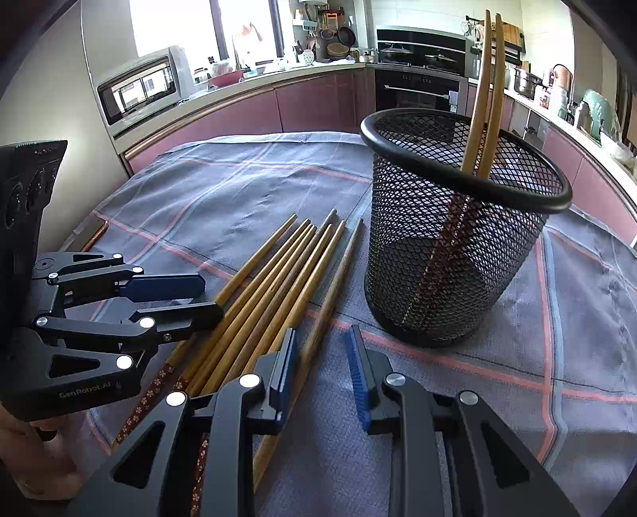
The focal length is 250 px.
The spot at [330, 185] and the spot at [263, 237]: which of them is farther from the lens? the spot at [330, 185]
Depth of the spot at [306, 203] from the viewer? approx. 8.2 inches
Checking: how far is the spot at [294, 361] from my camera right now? approx. 4.2 inches
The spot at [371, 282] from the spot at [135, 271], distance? approx. 5.9 inches
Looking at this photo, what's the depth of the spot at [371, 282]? approx. 5.1 inches
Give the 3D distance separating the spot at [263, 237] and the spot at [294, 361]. approx. 4.3 inches
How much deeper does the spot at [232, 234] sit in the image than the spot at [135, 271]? approx. 2.5 inches
